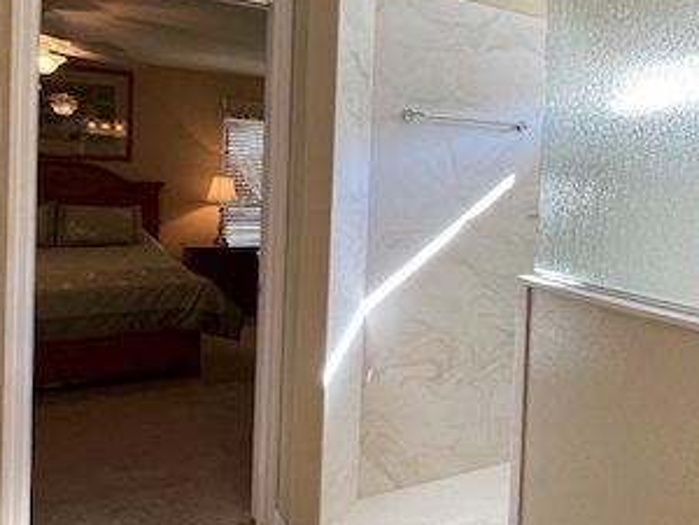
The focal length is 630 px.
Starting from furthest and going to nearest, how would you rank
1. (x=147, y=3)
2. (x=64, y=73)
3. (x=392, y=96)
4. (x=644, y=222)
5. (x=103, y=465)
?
(x=64, y=73)
(x=147, y=3)
(x=103, y=465)
(x=392, y=96)
(x=644, y=222)

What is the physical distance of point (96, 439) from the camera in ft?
11.5

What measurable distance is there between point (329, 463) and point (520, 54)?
6.28 feet

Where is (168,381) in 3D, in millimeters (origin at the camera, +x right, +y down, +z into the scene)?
(-1085, 721, 4346)

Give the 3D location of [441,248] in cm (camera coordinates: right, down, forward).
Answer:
(43, -7, 279)

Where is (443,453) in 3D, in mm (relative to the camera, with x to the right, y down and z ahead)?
(455, 857, 2933)

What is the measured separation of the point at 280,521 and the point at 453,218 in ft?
4.53

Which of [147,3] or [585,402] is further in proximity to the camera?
[147,3]

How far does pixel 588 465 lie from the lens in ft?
5.98

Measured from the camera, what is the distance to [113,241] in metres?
5.33

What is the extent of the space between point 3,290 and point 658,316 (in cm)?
195

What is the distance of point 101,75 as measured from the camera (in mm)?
5751

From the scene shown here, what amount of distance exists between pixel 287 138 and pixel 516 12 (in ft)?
4.05

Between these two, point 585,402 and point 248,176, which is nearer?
point 585,402

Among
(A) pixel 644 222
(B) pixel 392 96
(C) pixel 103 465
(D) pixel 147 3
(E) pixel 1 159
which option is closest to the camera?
(A) pixel 644 222

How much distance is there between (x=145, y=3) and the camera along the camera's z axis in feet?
12.7

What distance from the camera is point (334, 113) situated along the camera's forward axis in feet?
7.30

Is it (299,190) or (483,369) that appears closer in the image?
(299,190)

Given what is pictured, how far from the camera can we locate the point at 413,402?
2845mm

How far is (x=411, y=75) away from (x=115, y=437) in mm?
2356

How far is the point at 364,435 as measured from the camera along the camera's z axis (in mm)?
2786

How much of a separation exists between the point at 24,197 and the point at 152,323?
6.93ft

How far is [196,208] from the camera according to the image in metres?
6.27
